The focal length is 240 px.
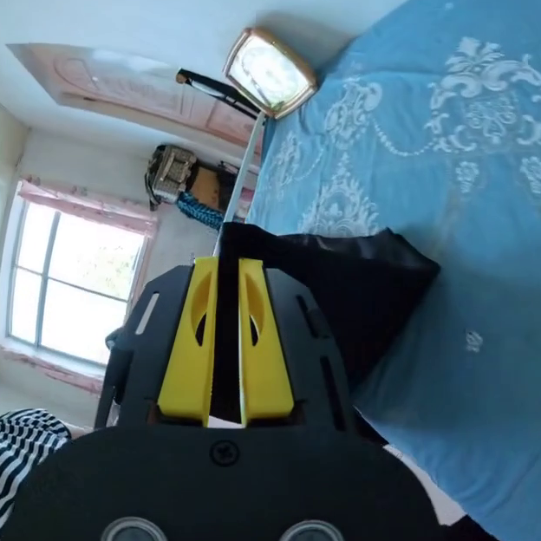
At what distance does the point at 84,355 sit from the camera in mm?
3352

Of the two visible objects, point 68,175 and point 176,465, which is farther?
point 68,175

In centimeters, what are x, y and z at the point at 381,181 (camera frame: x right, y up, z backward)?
(27.0, 20.6, -53.7)

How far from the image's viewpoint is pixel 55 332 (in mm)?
3121

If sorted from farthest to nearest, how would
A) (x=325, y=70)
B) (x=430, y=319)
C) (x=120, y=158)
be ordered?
1. (x=120, y=158)
2. (x=325, y=70)
3. (x=430, y=319)

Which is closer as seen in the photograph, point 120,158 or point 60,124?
point 60,124

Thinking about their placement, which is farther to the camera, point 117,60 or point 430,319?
point 117,60

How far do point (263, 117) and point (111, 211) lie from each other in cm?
289.8

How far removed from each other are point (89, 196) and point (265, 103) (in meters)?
3.09

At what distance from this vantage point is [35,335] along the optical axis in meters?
3.01

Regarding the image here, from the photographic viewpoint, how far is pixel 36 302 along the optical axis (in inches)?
116.82

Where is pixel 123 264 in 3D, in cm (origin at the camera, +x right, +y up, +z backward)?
(-228.9, 8.4, -335.4)

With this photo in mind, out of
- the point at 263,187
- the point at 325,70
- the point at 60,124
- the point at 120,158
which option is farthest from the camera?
the point at 120,158

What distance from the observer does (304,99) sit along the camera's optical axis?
38.08 inches

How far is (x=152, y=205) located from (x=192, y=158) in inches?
34.03

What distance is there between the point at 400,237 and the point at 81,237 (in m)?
4.15

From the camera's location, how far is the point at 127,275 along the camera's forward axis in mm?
3407

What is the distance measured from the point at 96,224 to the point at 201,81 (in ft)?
9.77

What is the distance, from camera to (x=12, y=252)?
2.65m

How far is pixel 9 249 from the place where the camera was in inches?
100.58

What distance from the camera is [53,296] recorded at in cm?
303.9

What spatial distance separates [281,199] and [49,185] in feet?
12.61

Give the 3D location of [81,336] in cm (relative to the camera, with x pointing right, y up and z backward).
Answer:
(-321.4, -119.1, -329.9)
